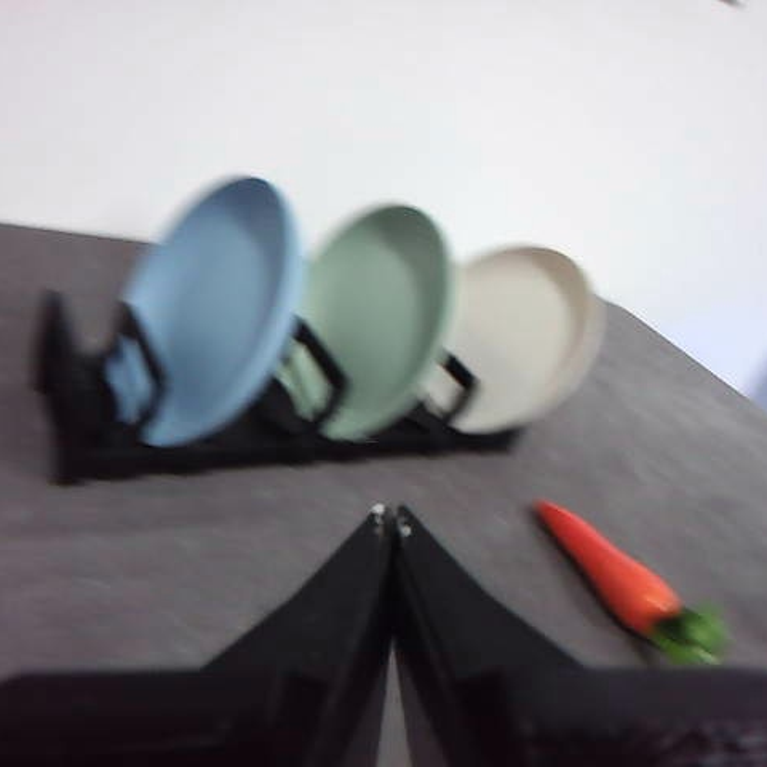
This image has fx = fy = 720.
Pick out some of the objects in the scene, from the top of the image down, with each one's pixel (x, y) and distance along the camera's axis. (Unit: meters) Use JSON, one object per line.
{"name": "green plate", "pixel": [379, 296], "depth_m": 0.621}
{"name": "blue plate", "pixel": [216, 301], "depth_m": 0.531}
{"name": "black dish rack", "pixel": [88, 438], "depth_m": 0.475}
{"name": "orange carrot", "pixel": [635, 595], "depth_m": 0.533}

